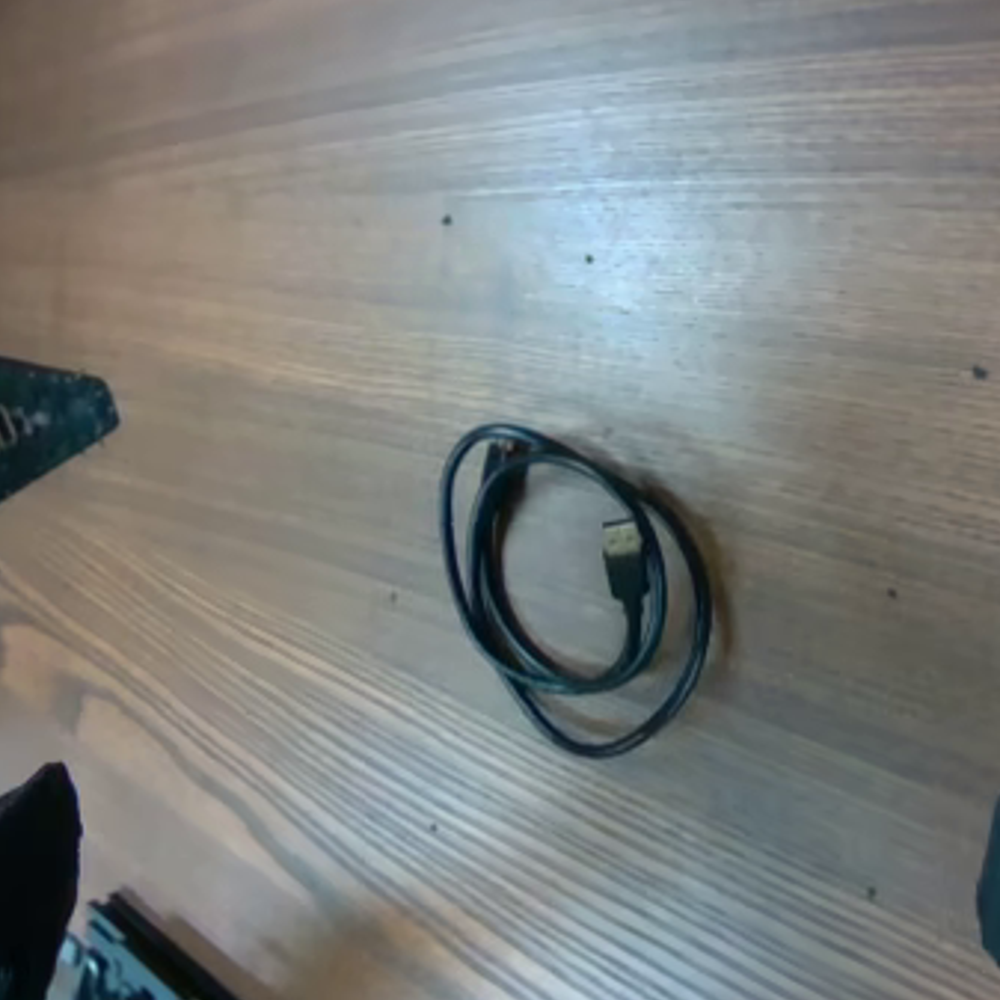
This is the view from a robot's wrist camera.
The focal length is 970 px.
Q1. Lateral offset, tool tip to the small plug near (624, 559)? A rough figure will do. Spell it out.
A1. Three centimetres right.

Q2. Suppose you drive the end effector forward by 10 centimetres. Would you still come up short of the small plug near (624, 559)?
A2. Yes.

